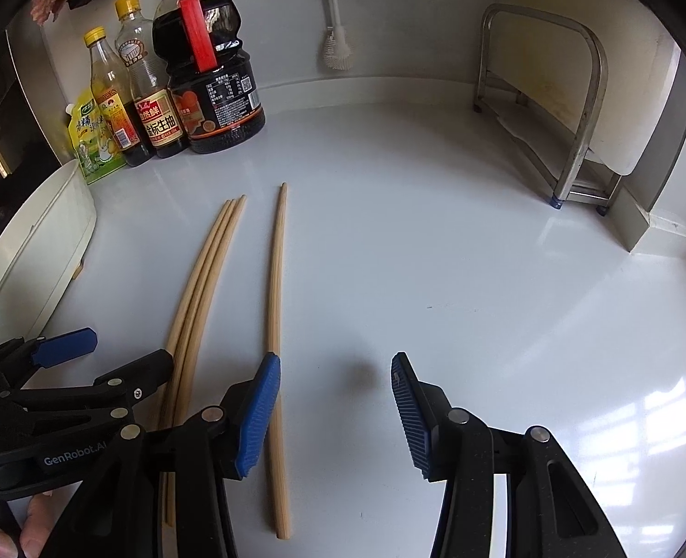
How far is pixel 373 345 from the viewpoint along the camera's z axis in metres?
0.141

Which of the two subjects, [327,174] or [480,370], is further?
[327,174]

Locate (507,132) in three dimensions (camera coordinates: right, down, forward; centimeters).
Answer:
(17.8, -16.1, 24.2)

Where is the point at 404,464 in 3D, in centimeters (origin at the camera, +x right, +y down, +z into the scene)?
(2.8, 8.2, 10.5)

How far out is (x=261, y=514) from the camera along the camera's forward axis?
0.305 feet

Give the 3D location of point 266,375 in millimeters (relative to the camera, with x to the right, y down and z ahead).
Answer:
(-29, 36, 100)

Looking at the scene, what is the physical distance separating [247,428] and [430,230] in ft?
0.533

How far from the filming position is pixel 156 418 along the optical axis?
0.118 meters

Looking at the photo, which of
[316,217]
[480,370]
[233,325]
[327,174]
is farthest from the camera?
[327,174]

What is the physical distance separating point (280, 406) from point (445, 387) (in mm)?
81

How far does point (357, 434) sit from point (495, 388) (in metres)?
0.073

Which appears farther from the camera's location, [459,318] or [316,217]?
[316,217]

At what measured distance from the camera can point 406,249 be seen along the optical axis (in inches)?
6.96

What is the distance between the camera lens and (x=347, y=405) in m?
0.124

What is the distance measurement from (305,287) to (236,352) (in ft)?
0.180

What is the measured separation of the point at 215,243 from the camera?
189 mm

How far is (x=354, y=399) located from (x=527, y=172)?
26.6cm

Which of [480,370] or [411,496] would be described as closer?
[411,496]

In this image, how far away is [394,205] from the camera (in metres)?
0.202

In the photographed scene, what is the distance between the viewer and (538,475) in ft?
0.152

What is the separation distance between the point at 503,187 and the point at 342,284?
172 millimetres

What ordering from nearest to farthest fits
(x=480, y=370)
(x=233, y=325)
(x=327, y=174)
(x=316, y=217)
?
(x=480, y=370) → (x=233, y=325) → (x=316, y=217) → (x=327, y=174)

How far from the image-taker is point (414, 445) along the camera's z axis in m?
0.079
